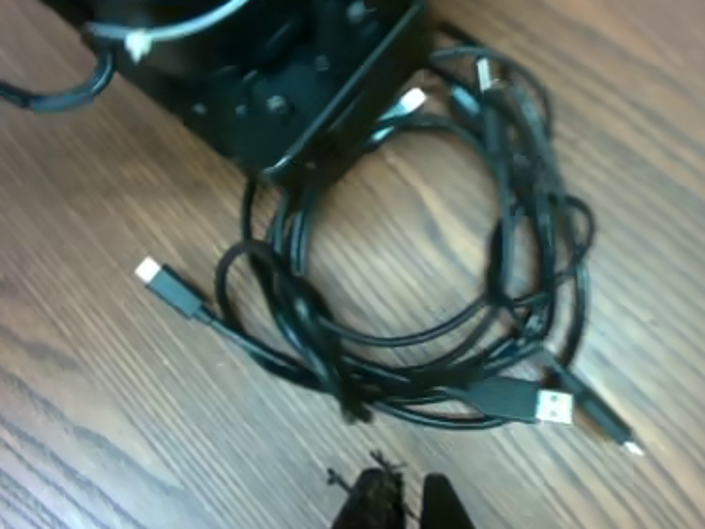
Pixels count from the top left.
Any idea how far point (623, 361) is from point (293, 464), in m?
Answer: about 0.147 meters
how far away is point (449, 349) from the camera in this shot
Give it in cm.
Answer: about 25.8 centimeters
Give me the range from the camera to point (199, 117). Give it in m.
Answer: about 0.168 meters
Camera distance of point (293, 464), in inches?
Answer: about 10.2 inches
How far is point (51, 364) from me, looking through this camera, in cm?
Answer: about 27.8 centimeters
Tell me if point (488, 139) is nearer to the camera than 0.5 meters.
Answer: yes
